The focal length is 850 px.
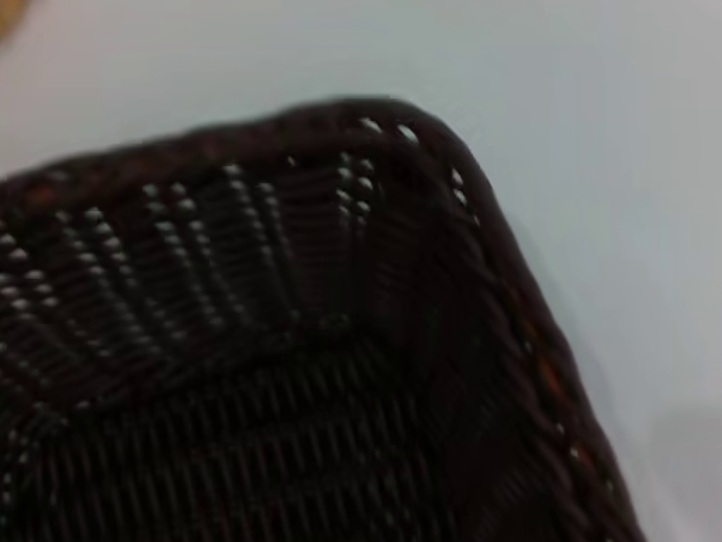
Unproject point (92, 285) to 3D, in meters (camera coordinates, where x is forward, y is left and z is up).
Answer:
(0.253, 0.078, -0.004)

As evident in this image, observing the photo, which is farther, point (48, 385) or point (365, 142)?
point (48, 385)

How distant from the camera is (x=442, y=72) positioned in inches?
14.40

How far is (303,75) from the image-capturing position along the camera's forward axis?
372mm

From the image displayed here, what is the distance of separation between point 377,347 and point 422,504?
0.187 feet

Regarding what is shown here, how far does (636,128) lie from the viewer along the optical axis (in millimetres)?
342

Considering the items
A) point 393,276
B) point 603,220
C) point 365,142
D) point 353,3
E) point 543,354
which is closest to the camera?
point 543,354

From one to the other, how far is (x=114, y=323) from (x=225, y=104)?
5.16 inches

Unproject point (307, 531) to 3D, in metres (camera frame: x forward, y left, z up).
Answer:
(0.273, 0.017, -0.082)

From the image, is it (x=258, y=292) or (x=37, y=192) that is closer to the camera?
(x=37, y=192)

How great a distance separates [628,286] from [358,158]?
0.419ft

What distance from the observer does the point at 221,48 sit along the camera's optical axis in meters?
0.384

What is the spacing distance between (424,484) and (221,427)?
7.1 cm

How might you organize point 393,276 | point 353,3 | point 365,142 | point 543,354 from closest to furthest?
point 543,354, point 365,142, point 393,276, point 353,3

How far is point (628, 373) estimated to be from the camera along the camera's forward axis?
292mm

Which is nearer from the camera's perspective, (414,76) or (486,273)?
(486,273)

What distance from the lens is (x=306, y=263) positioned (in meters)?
0.275

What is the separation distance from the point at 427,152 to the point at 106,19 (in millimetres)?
235

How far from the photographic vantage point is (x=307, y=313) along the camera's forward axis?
301 millimetres

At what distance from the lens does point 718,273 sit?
307mm

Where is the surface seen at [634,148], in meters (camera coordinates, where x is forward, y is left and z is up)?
(0.338, -0.109, 0.049)

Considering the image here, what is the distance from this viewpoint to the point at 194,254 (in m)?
0.255

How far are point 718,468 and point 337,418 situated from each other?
125 mm
